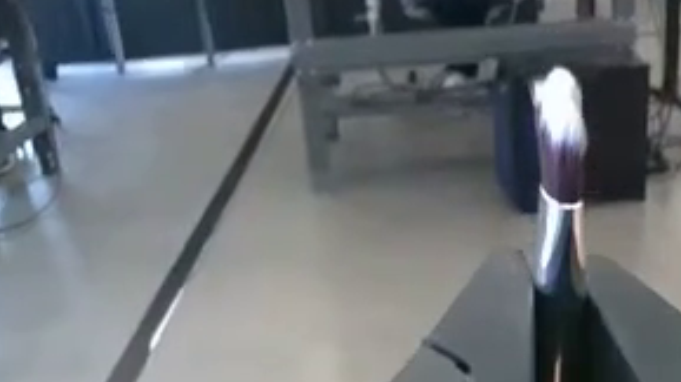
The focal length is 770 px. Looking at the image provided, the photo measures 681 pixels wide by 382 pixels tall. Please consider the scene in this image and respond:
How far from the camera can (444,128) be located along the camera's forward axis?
10.640 ft

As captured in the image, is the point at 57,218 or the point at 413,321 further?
the point at 57,218

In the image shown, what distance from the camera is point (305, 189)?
2.832 metres

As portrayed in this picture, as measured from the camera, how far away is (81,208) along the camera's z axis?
9.632 ft

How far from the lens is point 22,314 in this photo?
2.282 m

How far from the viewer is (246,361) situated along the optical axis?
191.0 centimetres

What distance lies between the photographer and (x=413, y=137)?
10.485 ft

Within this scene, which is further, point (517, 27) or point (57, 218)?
point (57, 218)

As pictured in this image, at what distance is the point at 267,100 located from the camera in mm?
3964

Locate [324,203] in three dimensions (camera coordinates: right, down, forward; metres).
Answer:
(-0.044, 0.042, 2.699)

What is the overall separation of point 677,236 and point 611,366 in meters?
2.271

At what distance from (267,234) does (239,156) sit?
766 millimetres

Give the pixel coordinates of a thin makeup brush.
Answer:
[557,133]

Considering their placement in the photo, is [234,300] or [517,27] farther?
[517,27]

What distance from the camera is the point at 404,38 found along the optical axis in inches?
101.34

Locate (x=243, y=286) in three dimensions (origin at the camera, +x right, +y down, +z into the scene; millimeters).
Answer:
(-256, 265, 2254)

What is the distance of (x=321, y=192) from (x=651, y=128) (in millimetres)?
1239

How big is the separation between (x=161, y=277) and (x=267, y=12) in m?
2.535
